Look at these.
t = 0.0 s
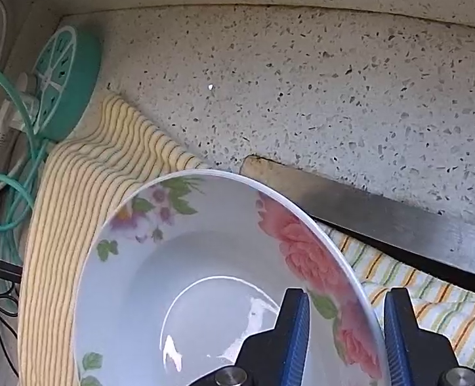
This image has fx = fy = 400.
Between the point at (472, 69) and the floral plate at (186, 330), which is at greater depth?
floral plate at (186, 330)
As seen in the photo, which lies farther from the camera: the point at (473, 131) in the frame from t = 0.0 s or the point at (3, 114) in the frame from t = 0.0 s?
point at (3, 114) in the frame from t = 0.0 s
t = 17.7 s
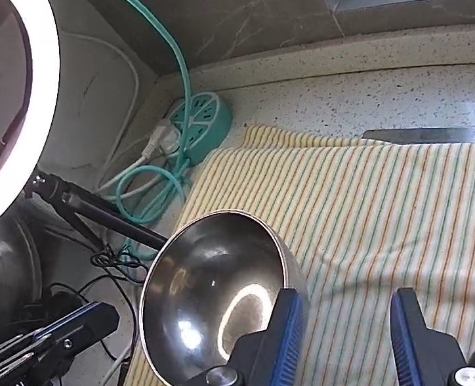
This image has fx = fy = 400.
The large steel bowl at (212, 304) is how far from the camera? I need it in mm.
333
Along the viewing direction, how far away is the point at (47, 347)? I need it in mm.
185
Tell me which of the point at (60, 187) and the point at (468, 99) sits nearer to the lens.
point at (468, 99)
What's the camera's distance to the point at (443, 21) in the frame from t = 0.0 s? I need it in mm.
176
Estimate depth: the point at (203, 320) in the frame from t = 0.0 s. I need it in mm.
192
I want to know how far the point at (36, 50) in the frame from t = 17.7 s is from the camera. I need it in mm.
348
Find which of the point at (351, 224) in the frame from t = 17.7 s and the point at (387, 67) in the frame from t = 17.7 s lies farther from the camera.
point at (387, 67) in the frame from t = 17.7 s
